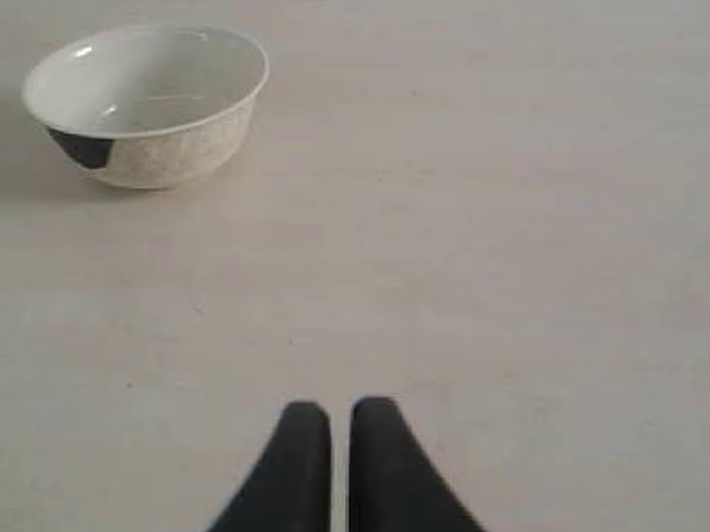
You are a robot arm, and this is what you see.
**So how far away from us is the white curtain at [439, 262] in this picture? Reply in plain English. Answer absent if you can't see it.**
absent

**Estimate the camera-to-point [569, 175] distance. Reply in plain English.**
About 46.0 centimetres.

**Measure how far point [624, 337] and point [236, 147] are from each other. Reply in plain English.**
It's about 21.7 centimetres.

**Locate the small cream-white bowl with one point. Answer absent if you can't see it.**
[145, 103]

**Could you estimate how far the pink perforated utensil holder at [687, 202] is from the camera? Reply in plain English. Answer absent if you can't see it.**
absent

